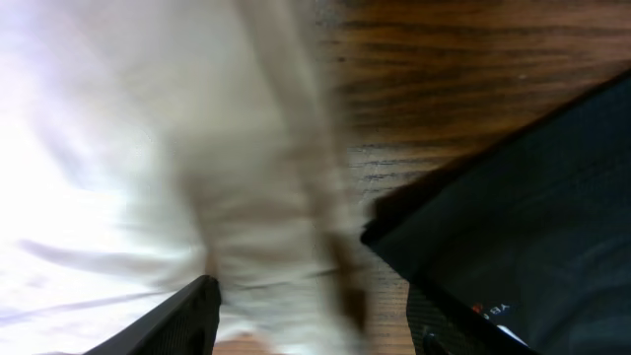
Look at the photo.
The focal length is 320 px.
What's the camera depth reading for pixel x=160, y=291?
=> Approx. 12.9 centimetres
How far off is pixel x=366, y=307 from whoever took this picture?
=> Approx. 11.8 centimetres
From where this photo was taken, how far away is pixel x=353, y=23?
=> Approx. 6.2 centimetres
Find the distance between pixel x=250, y=252 and the camera.
=> Approx. 10.8 centimetres
Pixel x=150, y=325: less than 2.8 centimetres from camera? (yes/no)
=> No
